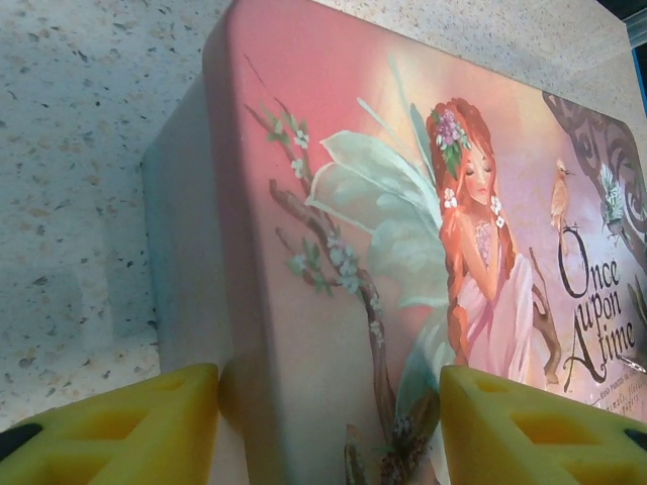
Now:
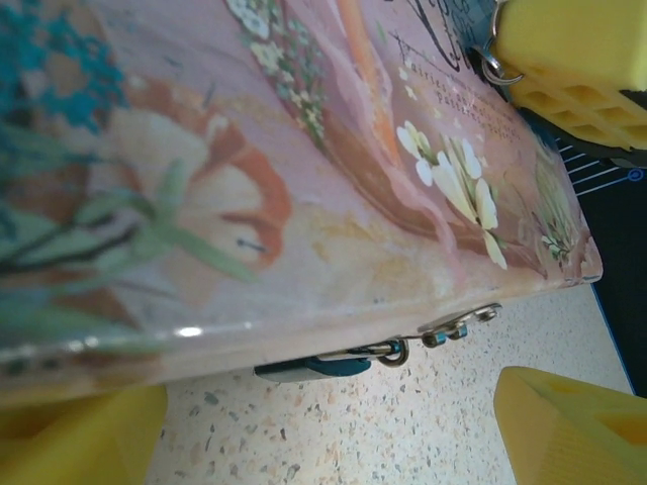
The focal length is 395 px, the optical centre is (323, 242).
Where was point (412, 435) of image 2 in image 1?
out of view
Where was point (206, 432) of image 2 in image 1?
out of view
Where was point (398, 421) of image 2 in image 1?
out of view
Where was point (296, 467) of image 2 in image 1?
out of view
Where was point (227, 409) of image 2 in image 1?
out of view
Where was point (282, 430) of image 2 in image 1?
out of view
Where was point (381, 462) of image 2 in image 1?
out of view
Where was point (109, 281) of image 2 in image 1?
out of view
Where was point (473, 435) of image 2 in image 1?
out of view
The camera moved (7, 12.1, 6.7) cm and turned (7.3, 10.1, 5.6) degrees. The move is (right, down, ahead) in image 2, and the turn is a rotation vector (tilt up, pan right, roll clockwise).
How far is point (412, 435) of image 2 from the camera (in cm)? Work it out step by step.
Match in image 1: out of view, so can't triangulate
Depth by eye ≈ 17.5 cm
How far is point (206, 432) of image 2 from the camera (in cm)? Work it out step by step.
Match in image 1: out of view, so can't triangulate
Depth by eye ≈ 11.3 cm
